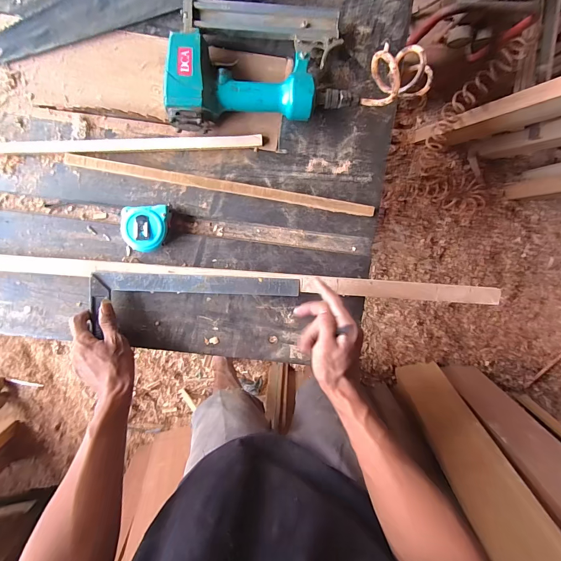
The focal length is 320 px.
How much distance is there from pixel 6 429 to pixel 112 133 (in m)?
1.501

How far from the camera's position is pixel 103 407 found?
40.5 centimetres

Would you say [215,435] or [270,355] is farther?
[215,435]

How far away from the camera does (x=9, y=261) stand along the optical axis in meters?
0.467

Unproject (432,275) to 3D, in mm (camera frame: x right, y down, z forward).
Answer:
(574, -20, 1232)

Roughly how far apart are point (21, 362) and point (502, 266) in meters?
1.910

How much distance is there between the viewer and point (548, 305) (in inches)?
49.83

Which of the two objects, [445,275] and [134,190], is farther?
[445,275]

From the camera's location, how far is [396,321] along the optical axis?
1.233 metres

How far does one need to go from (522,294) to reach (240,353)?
1242 millimetres

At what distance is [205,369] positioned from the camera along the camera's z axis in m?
1.245

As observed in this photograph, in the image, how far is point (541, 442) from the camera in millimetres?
899

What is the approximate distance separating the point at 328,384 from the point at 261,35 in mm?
470

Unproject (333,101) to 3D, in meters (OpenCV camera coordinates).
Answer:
(0.072, -0.246, 0.439)

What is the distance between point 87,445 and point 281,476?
9.09 inches

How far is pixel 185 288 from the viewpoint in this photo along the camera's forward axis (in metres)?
0.480

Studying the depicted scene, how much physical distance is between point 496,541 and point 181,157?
3.211 ft

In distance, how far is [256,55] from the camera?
456mm

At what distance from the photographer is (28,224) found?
0.471 meters

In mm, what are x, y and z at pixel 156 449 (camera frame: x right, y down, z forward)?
(-483, 653, 1260)

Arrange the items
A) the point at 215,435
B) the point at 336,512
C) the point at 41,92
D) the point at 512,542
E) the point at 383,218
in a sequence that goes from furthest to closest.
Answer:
1. the point at 383,218
2. the point at 512,542
3. the point at 215,435
4. the point at 41,92
5. the point at 336,512

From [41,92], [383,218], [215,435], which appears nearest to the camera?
[41,92]

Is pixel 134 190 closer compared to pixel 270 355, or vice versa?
pixel 134 190
